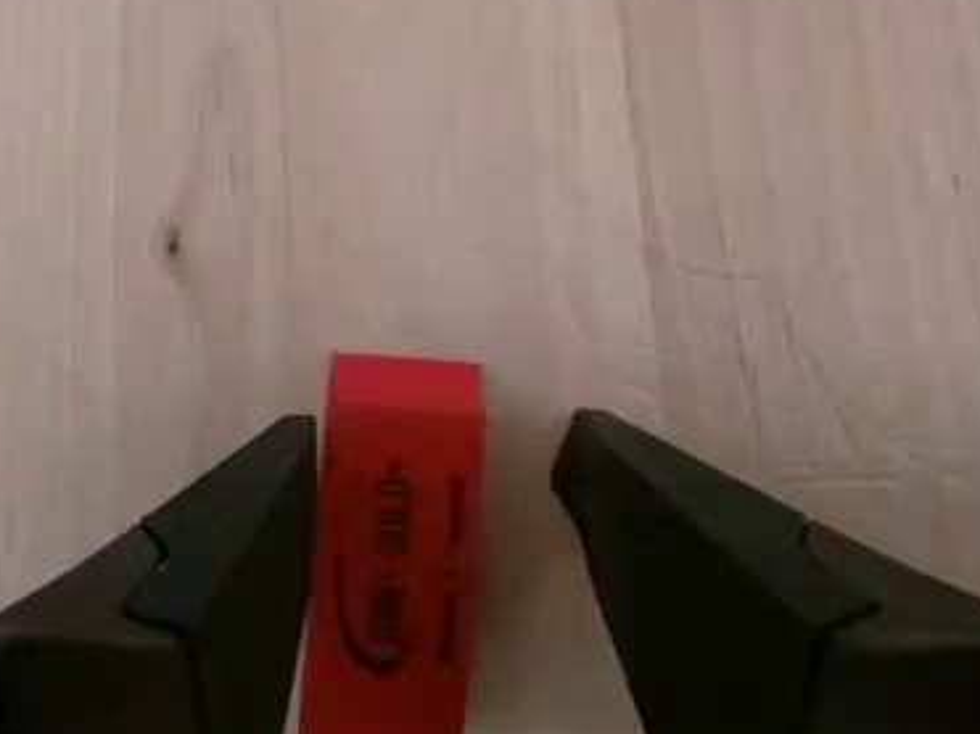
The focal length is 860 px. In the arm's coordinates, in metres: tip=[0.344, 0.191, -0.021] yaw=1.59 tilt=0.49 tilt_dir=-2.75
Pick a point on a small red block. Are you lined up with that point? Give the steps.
Small red block: at (400, 550)
Spot straight below the gripper: (460, 451)
Offset right in the image ≈ -0.003 m
Offset up in the image ≈ -0.008 m
Image right, in the arm's axes = (cos(yaw), sin(yaw)) = (cos(1.59), sin(1.59)) = (-0.019, 1.000)
Image up, in the arm's axes = (-sin(yaw), cos(yaw)) = (-1.000, -0.019)
Move = offset right × image right + offset up × image up = -0.003 × (-0.019, 1.000) + (-0.008) × (-1.000, -0.019) = (0.008, -0.003) m
Goal = tip + move = (0.344, 0.191) + (0.008, -0.003) = (0.352, 0.188) m
Length of the move = √(0.008² + (-0.003)²) = 0.009 m
Lined up (within 0.02 m)? 0.009 < 0.02, so yes
